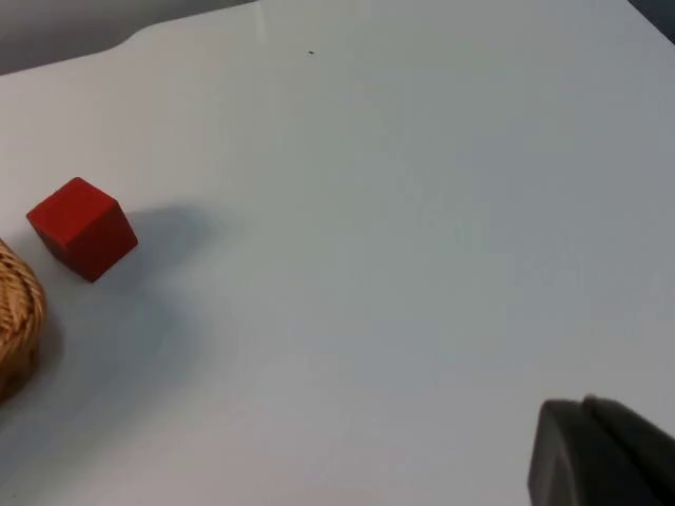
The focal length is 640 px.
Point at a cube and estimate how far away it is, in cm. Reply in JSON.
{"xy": [83, 227], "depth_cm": 46.4}
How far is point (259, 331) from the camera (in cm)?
45.6
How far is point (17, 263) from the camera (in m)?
0.44
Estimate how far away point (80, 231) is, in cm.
46.3
